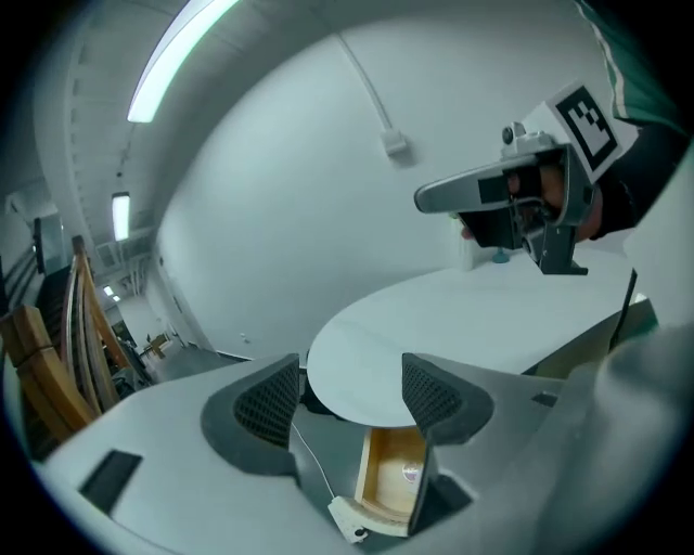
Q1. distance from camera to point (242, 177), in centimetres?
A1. 85.5 cm

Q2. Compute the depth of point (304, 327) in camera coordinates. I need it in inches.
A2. 43.9 in

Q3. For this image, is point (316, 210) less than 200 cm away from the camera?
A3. yes

